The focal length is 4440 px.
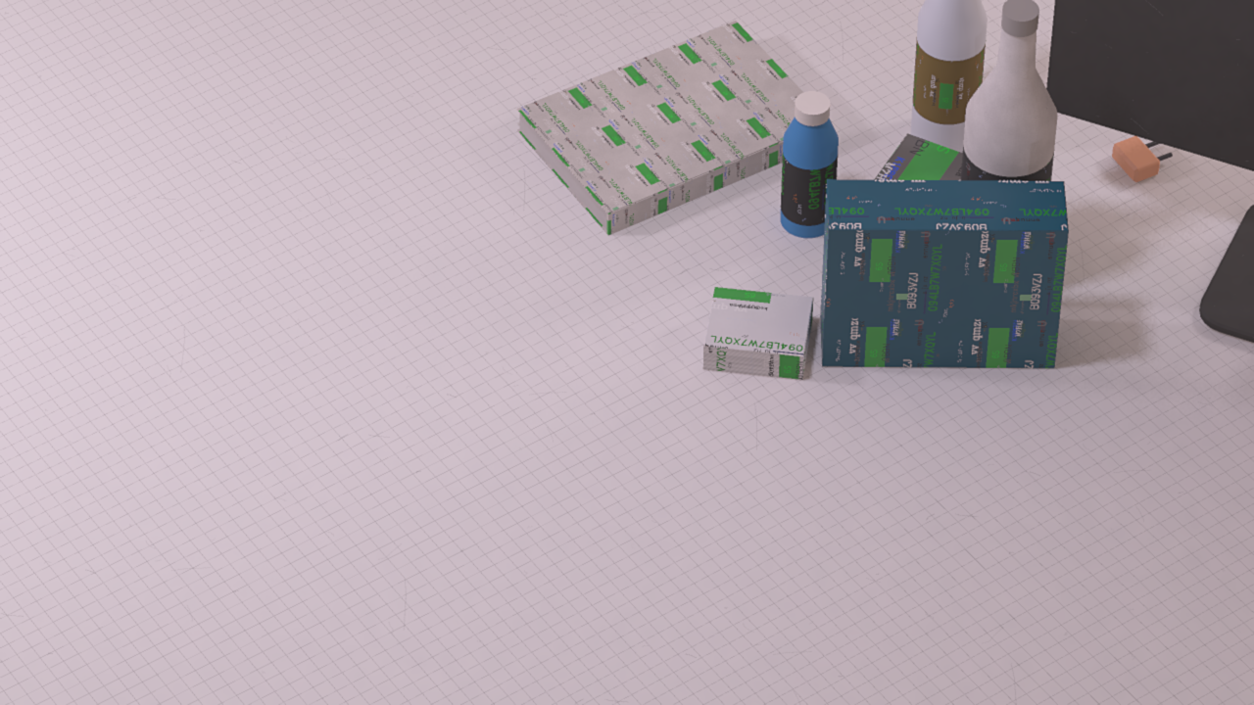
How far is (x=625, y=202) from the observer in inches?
151.28

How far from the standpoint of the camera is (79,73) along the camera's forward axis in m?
4.00

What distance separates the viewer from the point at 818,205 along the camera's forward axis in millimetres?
3822

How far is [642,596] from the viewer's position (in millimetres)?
3560

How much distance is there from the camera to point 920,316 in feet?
12.13

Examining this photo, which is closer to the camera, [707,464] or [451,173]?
[707,464]

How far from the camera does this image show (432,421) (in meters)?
3.69

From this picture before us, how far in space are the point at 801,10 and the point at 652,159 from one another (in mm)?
267

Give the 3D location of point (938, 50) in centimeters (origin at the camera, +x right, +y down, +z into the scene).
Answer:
(26.9, -26.1, 383.5)

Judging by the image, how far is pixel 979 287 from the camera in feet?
12.04

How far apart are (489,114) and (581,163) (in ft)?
0.41

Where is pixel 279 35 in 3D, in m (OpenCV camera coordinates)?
(-0.315, -0.288, 4.032)

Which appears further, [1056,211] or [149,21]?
[149,21]

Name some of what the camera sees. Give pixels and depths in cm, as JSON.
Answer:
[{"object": "book", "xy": [665, 126], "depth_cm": 391.0}]

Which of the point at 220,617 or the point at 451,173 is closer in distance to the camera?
the point at 220,617

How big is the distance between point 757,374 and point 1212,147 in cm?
42.9

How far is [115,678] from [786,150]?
75.0 centimetres

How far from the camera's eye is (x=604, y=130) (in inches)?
153.78
